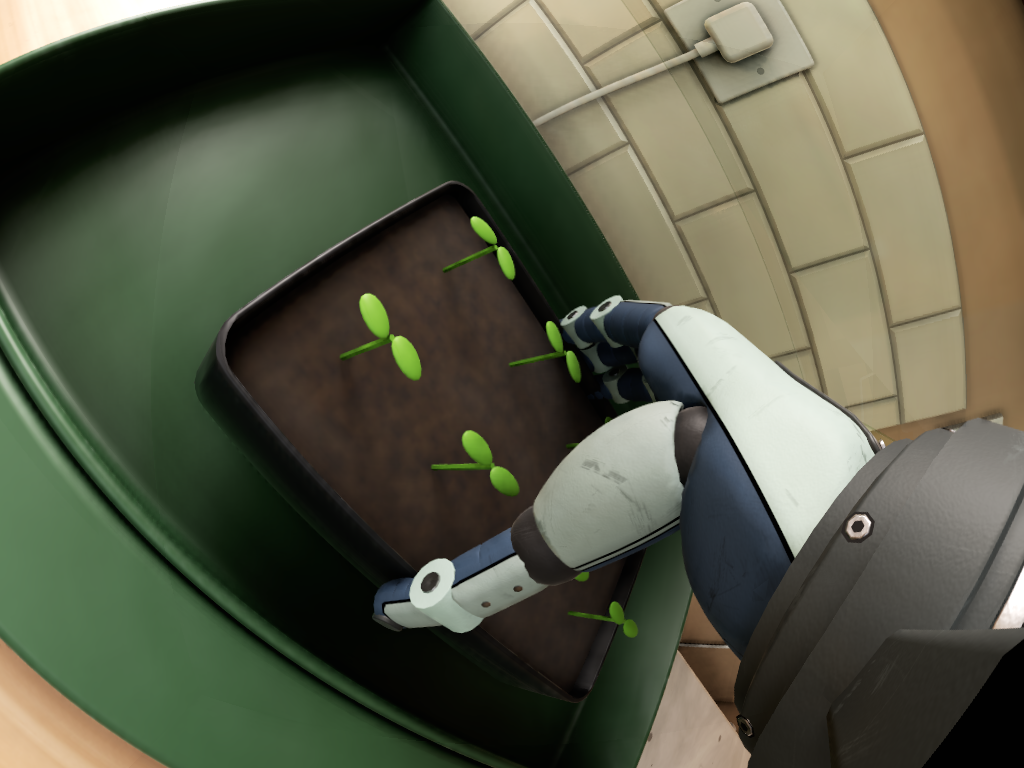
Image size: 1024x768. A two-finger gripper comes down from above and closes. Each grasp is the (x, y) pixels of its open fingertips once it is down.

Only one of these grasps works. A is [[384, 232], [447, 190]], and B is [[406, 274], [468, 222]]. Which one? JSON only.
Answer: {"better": "B", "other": "slips"}

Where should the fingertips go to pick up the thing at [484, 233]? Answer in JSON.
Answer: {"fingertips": [[399, 295], [500, 244]]}

